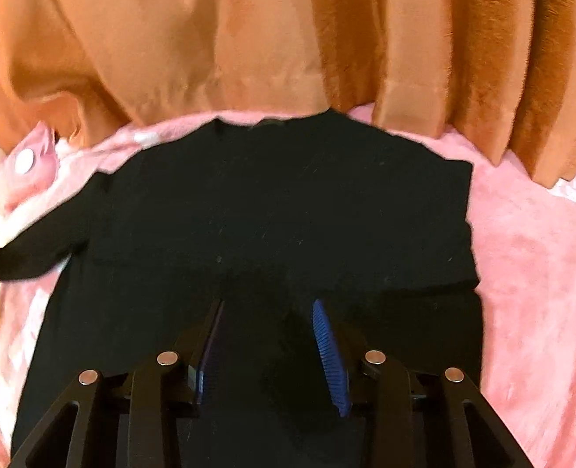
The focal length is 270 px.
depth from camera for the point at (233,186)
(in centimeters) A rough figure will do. That's 27 centimeters.
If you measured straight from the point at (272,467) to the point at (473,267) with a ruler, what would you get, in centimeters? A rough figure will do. roughly 20 centimeters
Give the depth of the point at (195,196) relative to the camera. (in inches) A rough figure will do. The depth is 11 inches.
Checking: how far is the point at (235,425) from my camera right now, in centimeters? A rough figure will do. It's 14 centimeters away.
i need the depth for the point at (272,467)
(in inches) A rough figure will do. Close to 5 inches.
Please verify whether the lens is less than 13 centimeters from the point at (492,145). No.
